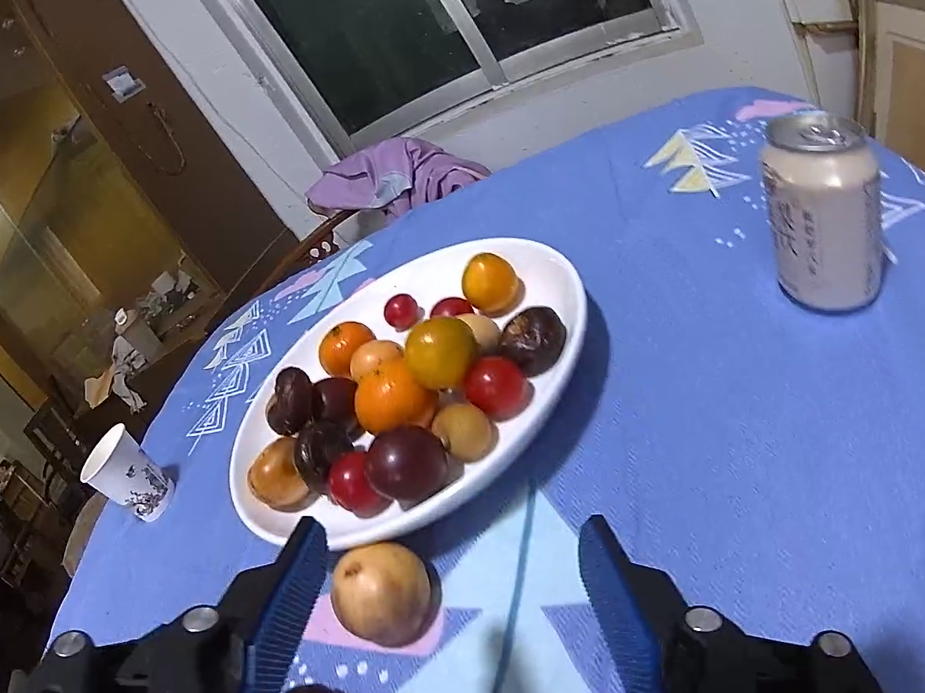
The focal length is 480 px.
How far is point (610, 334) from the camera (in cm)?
26.8
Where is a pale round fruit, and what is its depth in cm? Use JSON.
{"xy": [380, 590], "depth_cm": 18.6}
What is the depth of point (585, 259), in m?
0.331
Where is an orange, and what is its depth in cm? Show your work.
Pixel: (393, 399)
Edges: (355, 401), (428, 389)
Size in the image = √((428 - 355)² + (401 - 389)²) = 74 px
Actual size ≈ 4.2 cm
Depth = focal length × actual size / size in the image = 480 × 4.2 / 74 = 27.2 cm
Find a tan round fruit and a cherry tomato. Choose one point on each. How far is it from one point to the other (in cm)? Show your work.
Tan round fruit: pixel (462, 427), depth ≈ 23.1 cm
Cherry tomato: pixel (497, 385), depth ≈ 24.0 cm
Offset across the image ≈ 2.7 cm
Depth offset = 24.0 - 23.1 = 0.9 cm
Distance = √(offset across the image² + depth offset²) = √(2.7² + 0.9²) = 2.8 cm
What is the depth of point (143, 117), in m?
0.954
